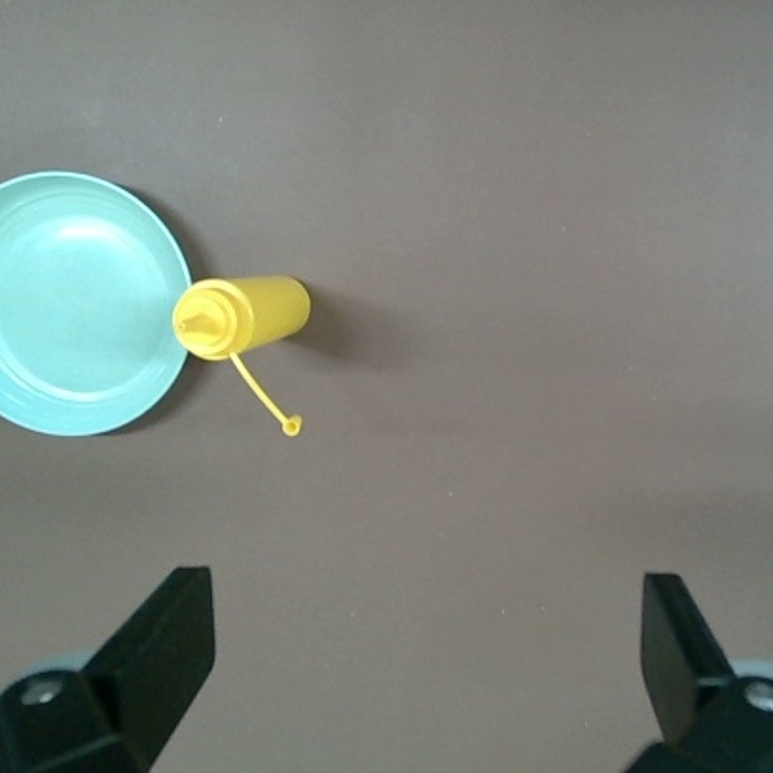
the yellow squeeze bottle sideways distance from gripper ... left by 12.8 centimetres
gripper advance to level with the yellow squeeze bottle ... 26.3 centimetres
Image up/down needed from the gripper axis for the yellow squeeze bottle ... up
